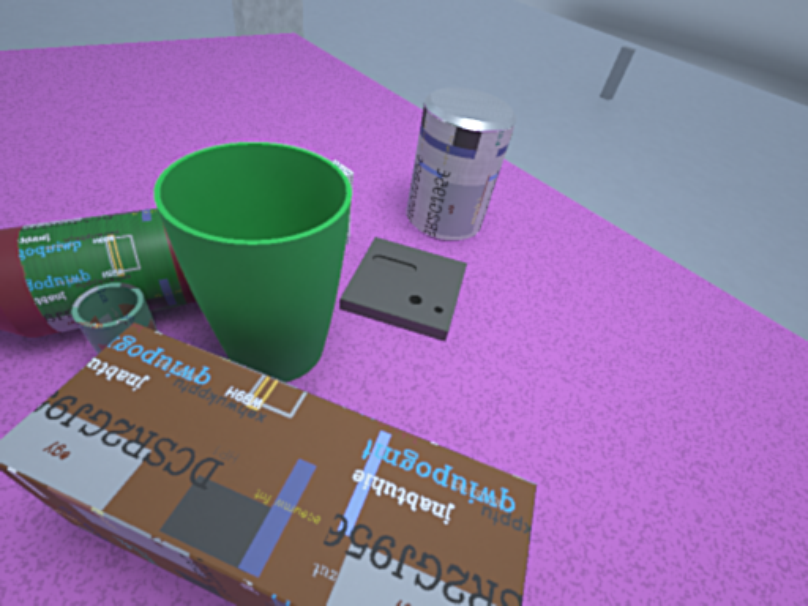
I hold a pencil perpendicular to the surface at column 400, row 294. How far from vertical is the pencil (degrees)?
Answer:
1
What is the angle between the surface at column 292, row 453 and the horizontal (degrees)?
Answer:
0
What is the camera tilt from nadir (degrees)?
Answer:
45
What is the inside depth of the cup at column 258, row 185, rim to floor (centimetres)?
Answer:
11.7
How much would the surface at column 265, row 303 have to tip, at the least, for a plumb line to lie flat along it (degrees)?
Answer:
5
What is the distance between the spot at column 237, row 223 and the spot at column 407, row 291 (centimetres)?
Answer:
12.8
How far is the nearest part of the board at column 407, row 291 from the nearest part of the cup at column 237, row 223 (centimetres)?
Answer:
2.0
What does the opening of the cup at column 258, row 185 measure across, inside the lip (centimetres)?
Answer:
8.1
